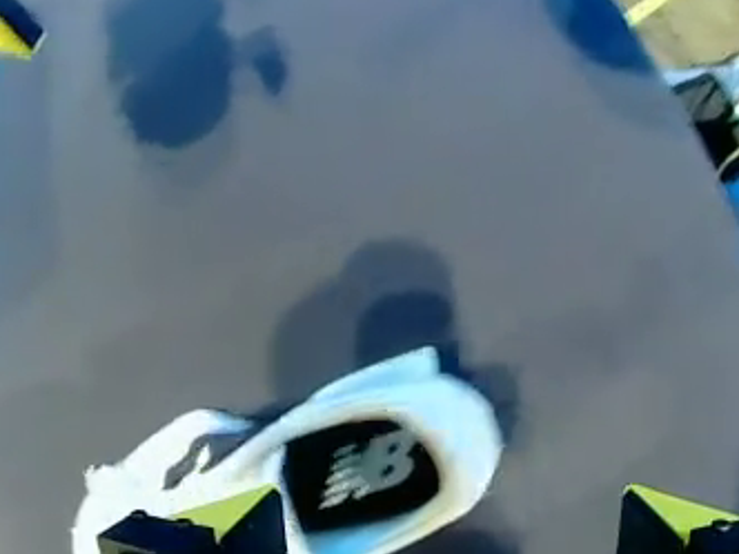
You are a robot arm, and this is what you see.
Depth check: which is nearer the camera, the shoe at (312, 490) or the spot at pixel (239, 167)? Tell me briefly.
Going with the shoe at (312, 490).

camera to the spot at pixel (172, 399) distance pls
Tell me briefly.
Roughly 294 millimeters from the viewpoint.

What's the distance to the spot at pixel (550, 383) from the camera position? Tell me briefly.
Roughly 276 millimeters from the viewpoint.

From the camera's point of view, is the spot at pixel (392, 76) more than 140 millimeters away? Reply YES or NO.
YES

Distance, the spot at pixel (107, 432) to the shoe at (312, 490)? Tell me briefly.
Around 170 millimeters.

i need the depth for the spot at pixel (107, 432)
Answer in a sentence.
I'd estimate 294 millimeters.

